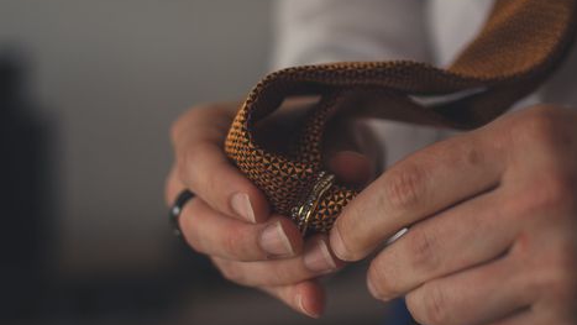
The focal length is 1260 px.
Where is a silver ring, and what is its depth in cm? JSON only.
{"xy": [311, 200], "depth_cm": 38.6}
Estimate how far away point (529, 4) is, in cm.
42.8
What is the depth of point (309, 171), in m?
0.386
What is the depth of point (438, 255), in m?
0.357
